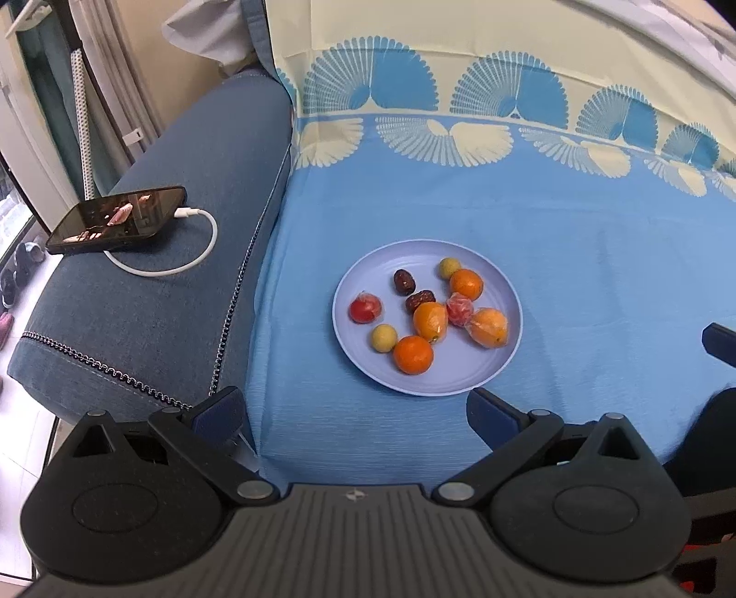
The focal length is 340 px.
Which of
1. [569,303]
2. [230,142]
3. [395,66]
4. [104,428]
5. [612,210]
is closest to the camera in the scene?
[104,428]

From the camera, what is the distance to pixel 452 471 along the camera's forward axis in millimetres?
269

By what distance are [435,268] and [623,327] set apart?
25.4cm

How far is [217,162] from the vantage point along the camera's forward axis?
362mm

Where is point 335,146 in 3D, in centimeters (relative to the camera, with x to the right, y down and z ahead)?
(-4.3, -30.8, 60.4)

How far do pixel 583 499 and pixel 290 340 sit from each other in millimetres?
327

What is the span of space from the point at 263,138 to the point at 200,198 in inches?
7.96

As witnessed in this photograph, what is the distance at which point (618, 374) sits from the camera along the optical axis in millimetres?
294

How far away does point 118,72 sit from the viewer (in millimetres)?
564

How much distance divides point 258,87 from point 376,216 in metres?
0.354

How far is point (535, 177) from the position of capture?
20.02 inches

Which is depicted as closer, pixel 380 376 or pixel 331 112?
pixel 380 376

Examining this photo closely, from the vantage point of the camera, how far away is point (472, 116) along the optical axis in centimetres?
59.4

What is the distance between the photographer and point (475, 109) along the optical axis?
58.5 centimetres

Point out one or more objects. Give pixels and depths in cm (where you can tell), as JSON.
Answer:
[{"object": "red fruit", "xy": [365, 308], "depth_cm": 34.8}, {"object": "black phone", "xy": [117, 220], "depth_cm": 25.3}, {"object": "pale blue plate", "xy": [497, 368], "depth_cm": 30.1}, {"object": "white charging cable", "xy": [193, 262]}]

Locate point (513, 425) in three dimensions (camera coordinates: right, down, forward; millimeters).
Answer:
(50, 38, 98)

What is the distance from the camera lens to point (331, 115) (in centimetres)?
59.6

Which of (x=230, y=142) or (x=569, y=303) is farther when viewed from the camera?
(x=230, y=142)
